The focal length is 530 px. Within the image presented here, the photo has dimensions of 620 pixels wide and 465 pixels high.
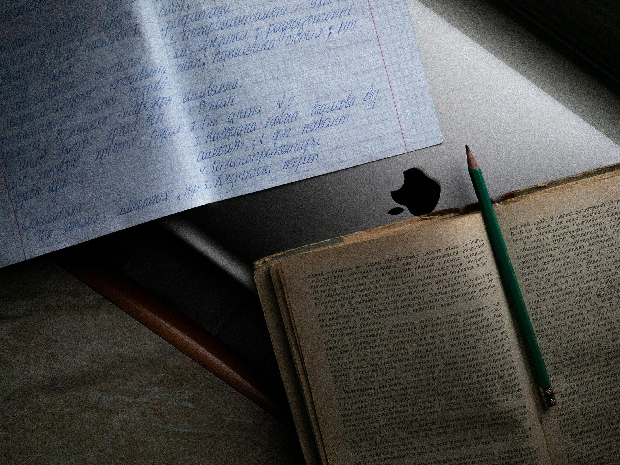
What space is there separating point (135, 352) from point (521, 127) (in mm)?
391

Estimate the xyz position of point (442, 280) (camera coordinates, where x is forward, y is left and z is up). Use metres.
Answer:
(0.43, -0.11, -0.04)

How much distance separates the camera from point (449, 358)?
0.44 meters

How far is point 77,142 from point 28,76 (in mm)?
73

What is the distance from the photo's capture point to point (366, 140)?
1.51 feet

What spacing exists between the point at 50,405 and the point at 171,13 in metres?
0.36

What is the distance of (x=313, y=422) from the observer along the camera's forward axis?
0.45 m

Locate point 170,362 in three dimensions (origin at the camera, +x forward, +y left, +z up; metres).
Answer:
(0.49, 0.12, -0.12)

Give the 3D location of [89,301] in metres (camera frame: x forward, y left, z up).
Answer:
(0.50, 0.20, -0.06)

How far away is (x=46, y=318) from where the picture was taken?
496mm

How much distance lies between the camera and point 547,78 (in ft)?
1.44

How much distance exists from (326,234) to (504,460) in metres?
0.23

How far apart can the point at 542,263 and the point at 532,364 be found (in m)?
0.08

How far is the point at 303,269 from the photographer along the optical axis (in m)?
0.44

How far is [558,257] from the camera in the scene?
43cm

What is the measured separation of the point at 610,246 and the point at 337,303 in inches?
9.1

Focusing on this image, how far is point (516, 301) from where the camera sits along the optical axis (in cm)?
43

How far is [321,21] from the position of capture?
1.50 ft
